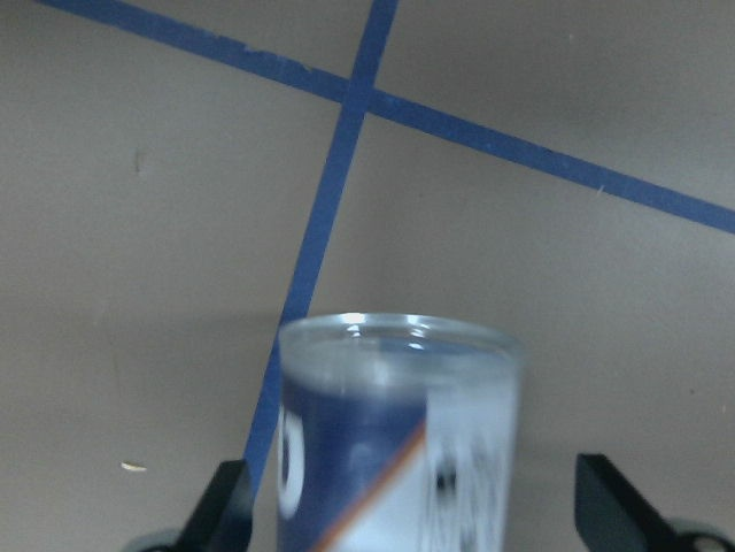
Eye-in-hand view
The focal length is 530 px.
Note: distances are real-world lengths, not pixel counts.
Operator: how far between the spot at (461, 465) and the spot at (572, 106)
Reply in plain English.
Robot: About 15 cm, straight-line.
Operator: how far between the spot at (288, 202) and the spot at (612, 116)
Reply in plain English.
Robot: About 14 cm, straight-line.
Operator: how far between the spot at (476, 87) and the spot at (717, 421)
Reply in plain English.
Robot: About 19 cm, straight-line.
Operator: What's the distance from my viewpoint to the spot at (572, 106)? Reply in plain English.
Robot: The camera is 22 cm from the spot at (572, 106).
